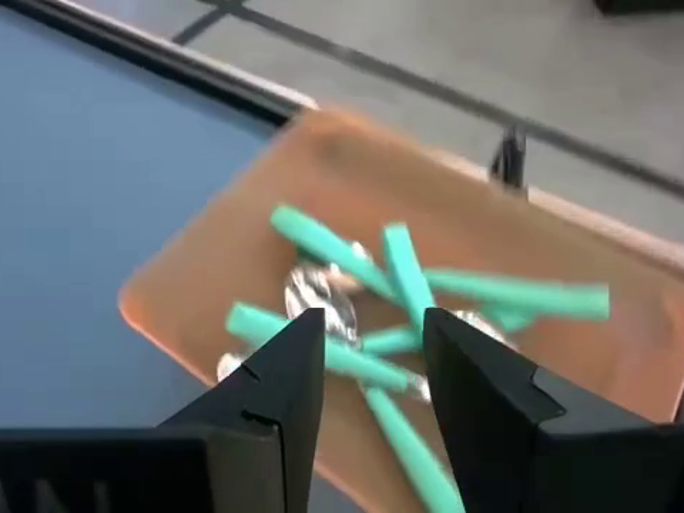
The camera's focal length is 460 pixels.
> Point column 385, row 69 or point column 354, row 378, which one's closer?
Point column 354, row 378
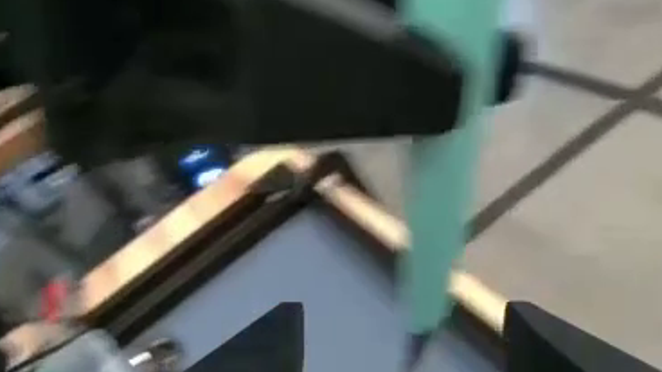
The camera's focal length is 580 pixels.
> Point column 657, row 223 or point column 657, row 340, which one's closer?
Point column 657, row 340
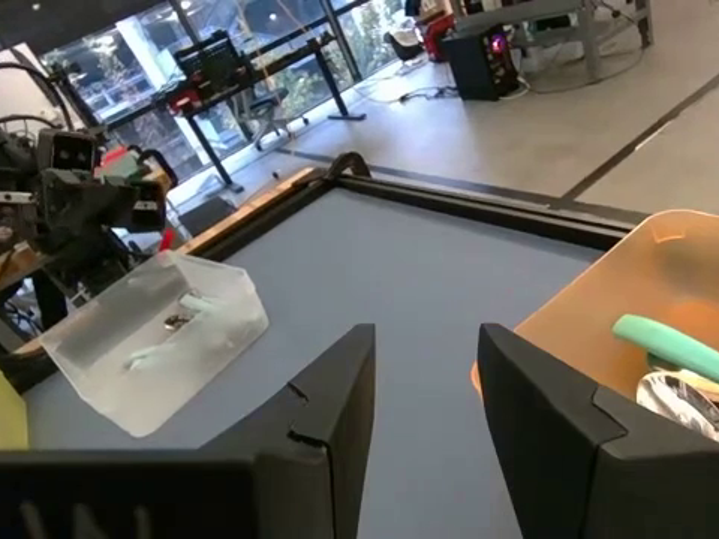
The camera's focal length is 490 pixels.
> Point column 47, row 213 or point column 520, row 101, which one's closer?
Point column 47, row 213
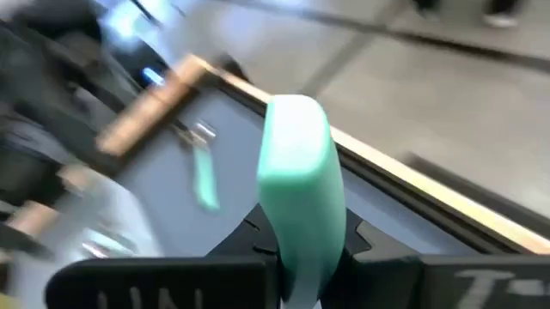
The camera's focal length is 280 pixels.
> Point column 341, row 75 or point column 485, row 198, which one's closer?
Point column 485, row 198
